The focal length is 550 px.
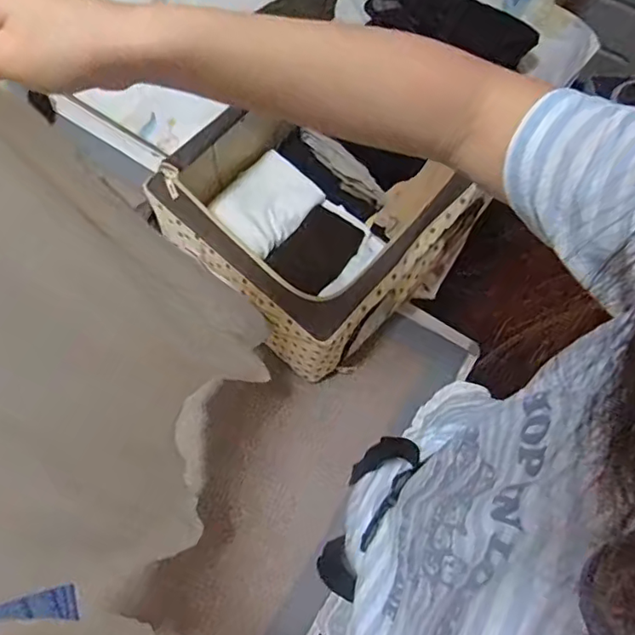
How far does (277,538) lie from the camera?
98.9 centimetres

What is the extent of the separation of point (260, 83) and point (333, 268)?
0.78m

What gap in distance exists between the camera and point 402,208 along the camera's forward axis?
98.8 centimetres

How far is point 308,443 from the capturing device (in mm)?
1040

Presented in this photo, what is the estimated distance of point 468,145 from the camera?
0.34 meters

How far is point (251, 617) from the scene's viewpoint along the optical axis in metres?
0.94

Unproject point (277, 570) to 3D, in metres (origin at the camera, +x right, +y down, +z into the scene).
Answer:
(-0.070, 0.450, 0.974)

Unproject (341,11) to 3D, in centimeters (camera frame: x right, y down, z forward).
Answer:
(6.2, -77.7, 139.2)

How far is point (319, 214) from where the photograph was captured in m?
1.08

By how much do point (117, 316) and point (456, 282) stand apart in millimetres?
753

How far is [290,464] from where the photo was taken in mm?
1028

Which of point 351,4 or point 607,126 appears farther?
point 351,4

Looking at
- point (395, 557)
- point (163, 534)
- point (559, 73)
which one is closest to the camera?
point (395, 557)

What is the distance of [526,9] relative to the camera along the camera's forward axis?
4.351 ft

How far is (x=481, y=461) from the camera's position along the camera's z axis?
0.39 m

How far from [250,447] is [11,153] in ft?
2.43

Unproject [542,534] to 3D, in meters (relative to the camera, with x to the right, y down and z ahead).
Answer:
(0.117, 0.113, 0.285)

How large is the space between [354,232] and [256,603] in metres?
0.69

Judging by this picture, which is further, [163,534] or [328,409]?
[328,409]

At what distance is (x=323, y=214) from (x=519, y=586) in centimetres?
86.9

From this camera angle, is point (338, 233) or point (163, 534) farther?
point (338, 233)

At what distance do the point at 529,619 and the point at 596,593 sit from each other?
4.2 centimetres

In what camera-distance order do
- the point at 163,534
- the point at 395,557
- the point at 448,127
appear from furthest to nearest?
1. the point at 163,534
2. the point at 395,557
3. the point at 448,127
